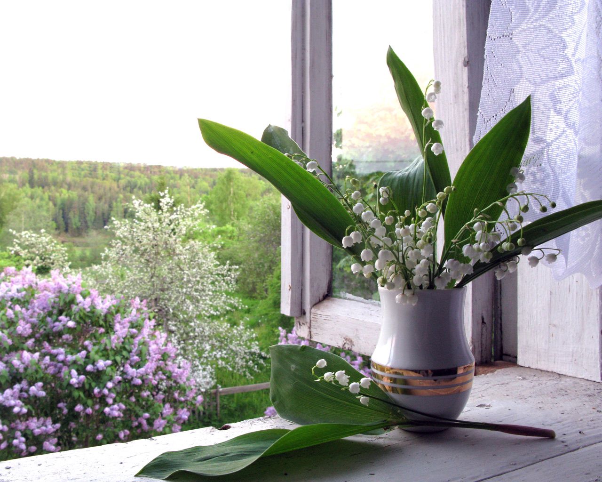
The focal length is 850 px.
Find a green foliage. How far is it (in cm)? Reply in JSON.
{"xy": [416, 119], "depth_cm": 71.1}
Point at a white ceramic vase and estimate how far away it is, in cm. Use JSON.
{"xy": [425, 353], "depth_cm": 67.6}
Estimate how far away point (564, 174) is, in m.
0.712
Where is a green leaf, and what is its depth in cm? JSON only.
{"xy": [244, 449], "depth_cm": 62.8}
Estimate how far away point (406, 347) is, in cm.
68.2
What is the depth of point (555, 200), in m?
0.722
